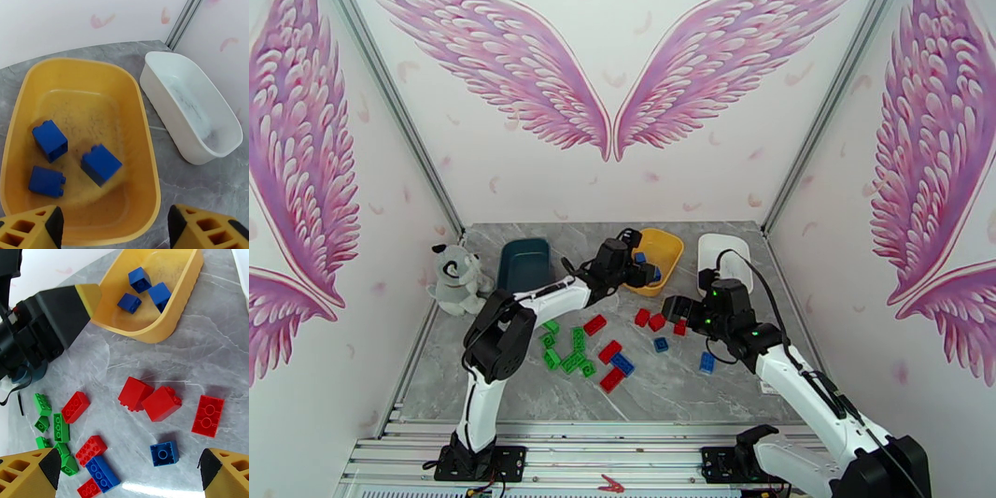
Prompt: Estimate the real-world distance between the spot at column 144, row 128 and the yellow tray at column 144, row 135. Use centimetres.
Response: 0.8 cm

Prompt: Does the spot at column 102, row 170 or the spot at column 54, row 119 sit farther from the camera?
Response: the spot at column 54, row 119

Prompt: Figure out whether the yellow tray at column 144, row 135 or the spot at column 12, row 118 is nearer the camera.
Response: the spot at column 12, row 118

Prompt: How far back from the lens is the spot at column 68, row 195 (centimetres)?
Response: 19.8 cm

Prompt: In the actual world, the spot at column 102, row 170 is how far from the spot at column 159, row 40 (centimetres)?
Response: 49.9 cm

Prompt: What's the z-distance of the spot at column 144, row 128 from the camera (centimetres)?
Response: 21.7 cm

